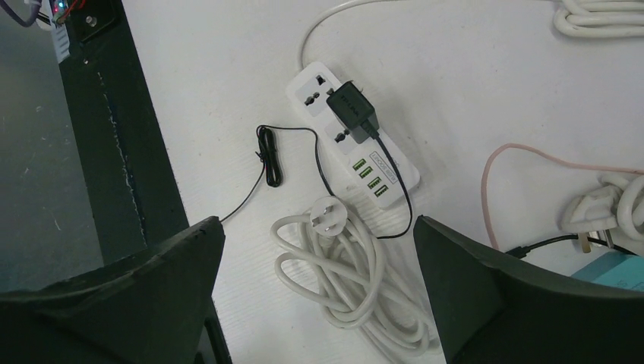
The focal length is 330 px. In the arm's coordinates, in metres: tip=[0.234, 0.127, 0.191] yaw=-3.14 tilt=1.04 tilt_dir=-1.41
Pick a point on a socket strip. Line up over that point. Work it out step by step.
Socket strip: pixel (350, 150)
Where the gripper would land: (366, 226)
Gap right in the image ≈ -0.012 m
Gap up in the image ≈ 0.070 m
Image right, in the arm's axes = (cos(yaw), sin(yaw)) = (cos(-3.14), sin(-3.14)) = (-1.000, -0.002)
Image up, in the arm's axes = (-sin(yaw), cos(yaw)) = (0.002, -1.000)
Move = gap right * image right + gap up * image up = -0.012 * (-1.000, -0.002) + 0.070 * (0.002, -1.000) = (0.012, -0.070) m
Target = tip + move = (0.234, 0.127) + (0.012, -0.070) = (0.246, 0.057) m
Length of the move = sqrt(0.012^2 + (-0.070)^2) = 0.071 m
Lined up before the move (within 0.02 m)? 0.071 >= 0.02, so no
